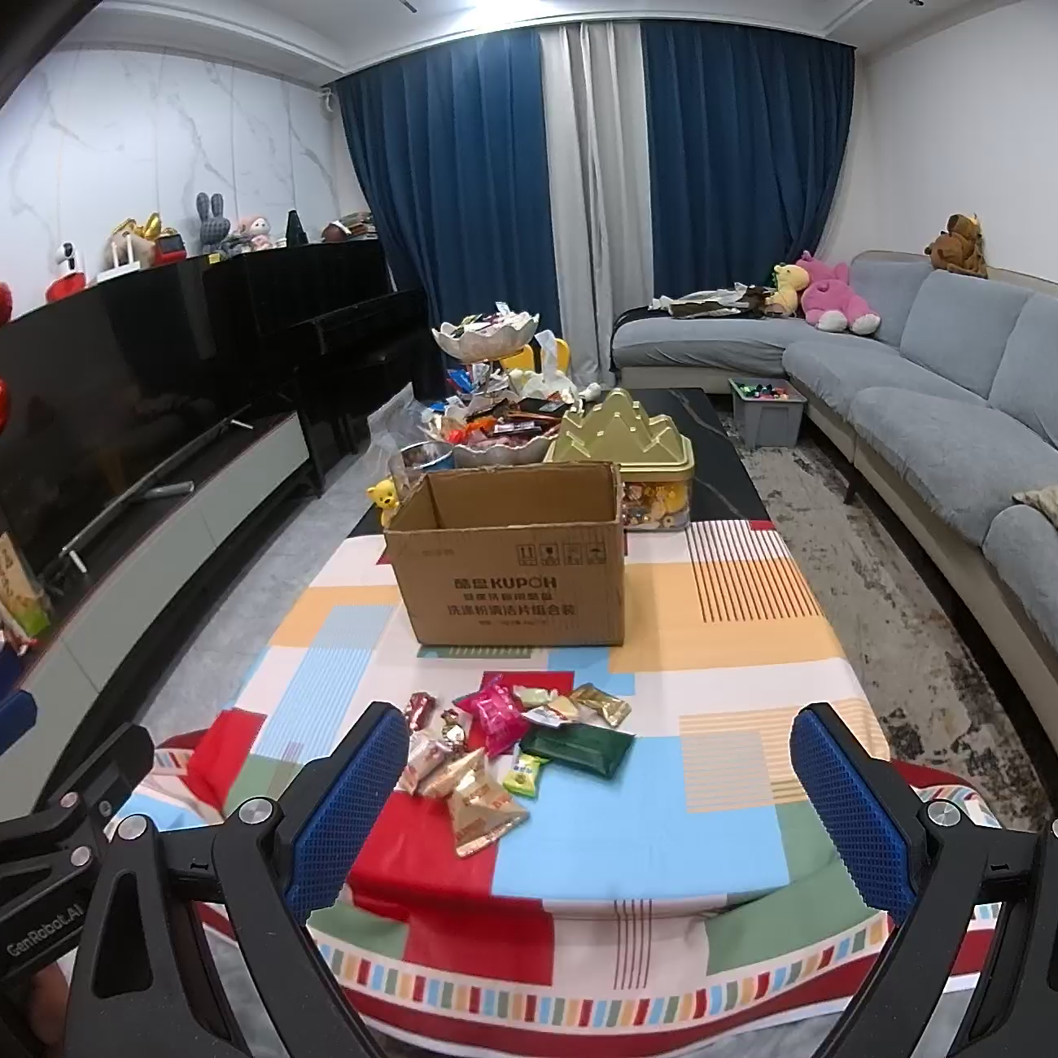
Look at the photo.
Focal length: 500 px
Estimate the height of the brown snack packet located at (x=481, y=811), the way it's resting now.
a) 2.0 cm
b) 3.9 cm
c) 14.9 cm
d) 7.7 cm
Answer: b
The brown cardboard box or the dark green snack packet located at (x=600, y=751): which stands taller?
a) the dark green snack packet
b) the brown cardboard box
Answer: b
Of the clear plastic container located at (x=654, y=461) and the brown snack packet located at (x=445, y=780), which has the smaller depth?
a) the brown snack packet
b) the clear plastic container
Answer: a
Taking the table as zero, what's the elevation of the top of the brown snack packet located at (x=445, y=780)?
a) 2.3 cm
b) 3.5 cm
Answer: b
